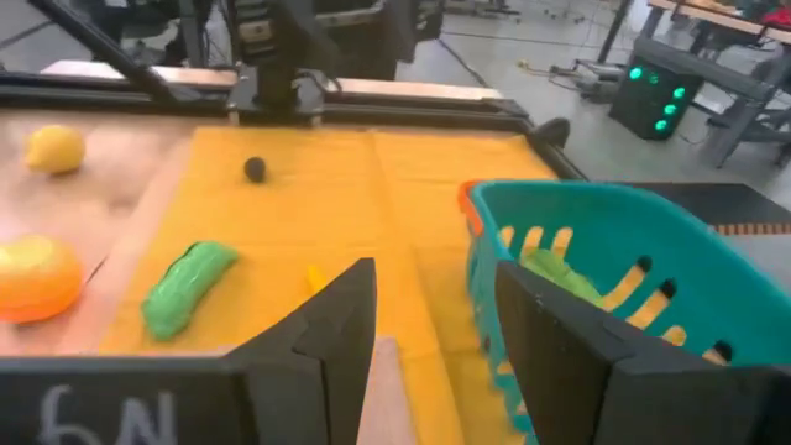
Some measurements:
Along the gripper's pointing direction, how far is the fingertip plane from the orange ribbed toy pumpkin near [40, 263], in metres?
0.131 metres

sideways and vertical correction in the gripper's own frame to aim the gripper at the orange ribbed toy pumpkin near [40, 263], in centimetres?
left by 23.6 centimetres; down by 6.0 centimetres

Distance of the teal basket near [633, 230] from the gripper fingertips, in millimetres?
271 millimetres

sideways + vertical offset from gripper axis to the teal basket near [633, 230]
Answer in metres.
right by 0.177 metres; down by 0.063 metres

